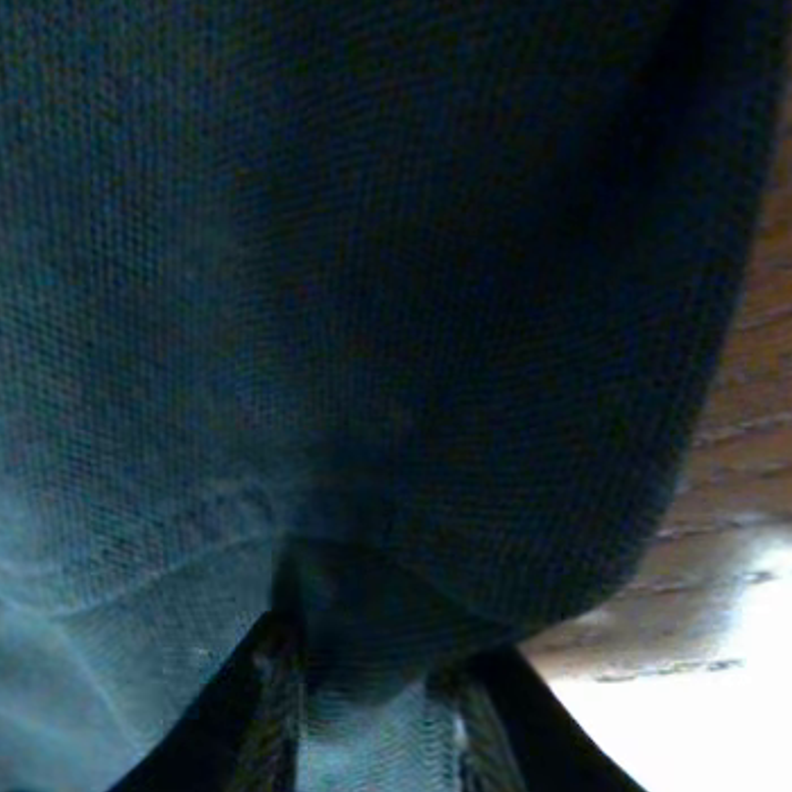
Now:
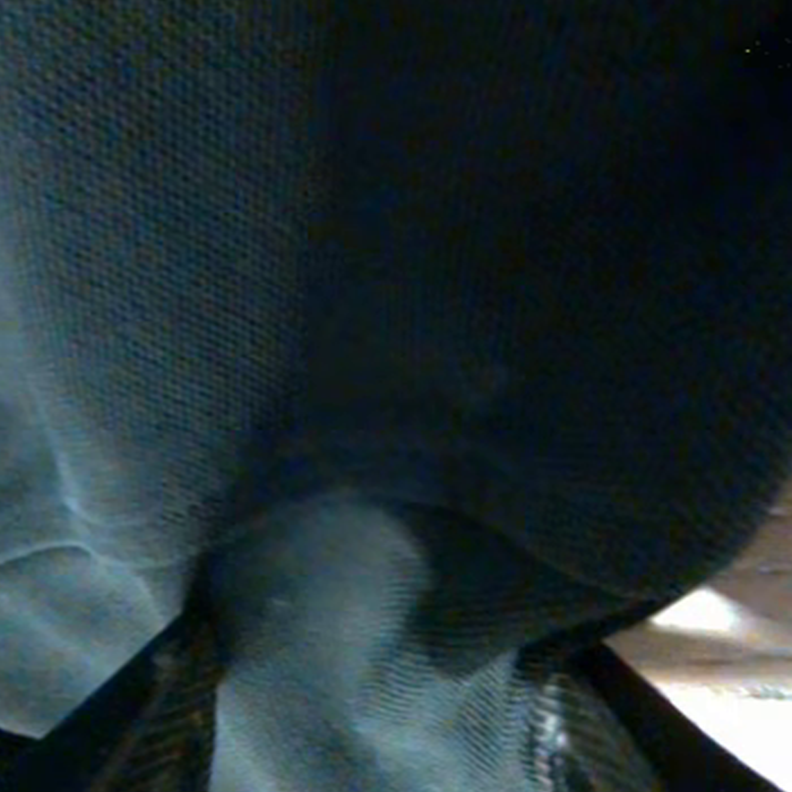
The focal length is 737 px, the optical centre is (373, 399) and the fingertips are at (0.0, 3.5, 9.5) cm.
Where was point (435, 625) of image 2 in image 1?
[352, 660]
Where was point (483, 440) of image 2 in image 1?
[389, 479]
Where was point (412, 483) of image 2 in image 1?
[325, 522]
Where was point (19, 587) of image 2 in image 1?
out of view
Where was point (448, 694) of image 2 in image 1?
[365, 722]
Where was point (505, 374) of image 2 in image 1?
[408, 416]
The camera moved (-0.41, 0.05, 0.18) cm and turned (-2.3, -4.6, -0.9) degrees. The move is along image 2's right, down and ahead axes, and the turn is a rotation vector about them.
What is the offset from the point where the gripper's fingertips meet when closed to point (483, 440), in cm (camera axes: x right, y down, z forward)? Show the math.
Same point in image 1: (389, 479)
Lens distortion: small
With the camera's turn undone = (389, 479) rotated by (2.3, 4.6, 0.9) degrees = (447, 450)
Shift in x = 447 − 483 = -36 px
Pixels from centre = 447 − 373 = 74 px
Depth = (focal length × move right − pixels from centre × move ahead) / shift = (737 × (-0.41) − 74 × 0.18) / (-36) = (-302.17 − 13.32) / (-36) = -315.49 / (-36) = 8.8 cm
Right of the camera = (x − centre x) × depth / focal length = (483 − 373) × 8.8 / 737 = 1.3 cm
Down from the camera = (y − centre y) × depth / focal length = (440 − 399) × 8.8 / 737 = 0.5 cm
Offset = (right, down, depth) − fingertips = (1.3, 0.5, 8.8) − (0.0, 3.5, 9.5) = (1.3, -3.0, -0.7) cm
Between the fingers? no
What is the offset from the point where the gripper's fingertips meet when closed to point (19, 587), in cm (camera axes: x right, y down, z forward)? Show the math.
Same point in image 1: out of view, so can't triangulate
Depth ≈ 11.9 cm
Right of the camera = (x − centre x) × depth / focal length = (19 − 373) × 11.9 / 737 = -5.7 cm
Down from the camera = (y − centre y) × depth / focal length = (587 − 399) × 11.9 / 737 = 3.0 cm
Offset = (right, down, depth) − fingertips = (-5.7, 3.0, 11.9) − (0.0, 3.5, 9.5) = (-5.7, -0.5, 2.4) cm
Between the fingers? no
